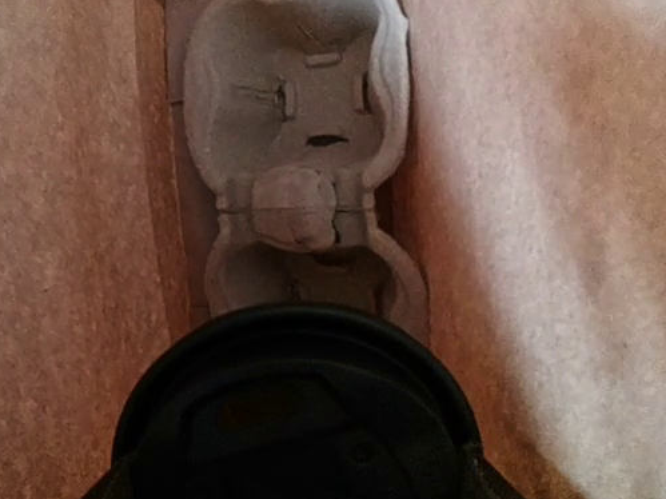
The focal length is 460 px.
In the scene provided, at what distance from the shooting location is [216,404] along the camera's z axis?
0.083 metres

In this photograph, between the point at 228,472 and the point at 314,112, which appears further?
the point at 314,112

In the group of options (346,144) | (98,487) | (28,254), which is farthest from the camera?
(346,144)

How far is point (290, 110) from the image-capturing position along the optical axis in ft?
0.692

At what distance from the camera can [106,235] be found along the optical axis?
0.489ft

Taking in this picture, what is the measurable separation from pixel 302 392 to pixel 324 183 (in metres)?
0.108

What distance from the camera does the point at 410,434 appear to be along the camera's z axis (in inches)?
3.28

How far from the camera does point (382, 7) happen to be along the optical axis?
0.176 meters

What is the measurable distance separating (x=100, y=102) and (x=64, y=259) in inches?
2.49

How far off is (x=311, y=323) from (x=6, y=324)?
0.250ft

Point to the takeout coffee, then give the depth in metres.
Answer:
(298, 392), 0.084 metres

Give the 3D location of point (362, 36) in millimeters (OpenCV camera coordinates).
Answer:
(15, -99, 199)

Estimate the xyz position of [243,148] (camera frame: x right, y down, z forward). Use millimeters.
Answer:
(-40, -46, 203)

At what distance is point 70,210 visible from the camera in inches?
4.98

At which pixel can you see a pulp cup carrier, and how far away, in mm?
[300,92], 210 mm

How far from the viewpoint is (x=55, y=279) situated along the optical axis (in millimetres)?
117

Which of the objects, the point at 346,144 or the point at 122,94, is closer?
the point at 122,94

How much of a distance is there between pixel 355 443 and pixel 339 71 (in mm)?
176

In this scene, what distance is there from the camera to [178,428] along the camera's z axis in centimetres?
8.1
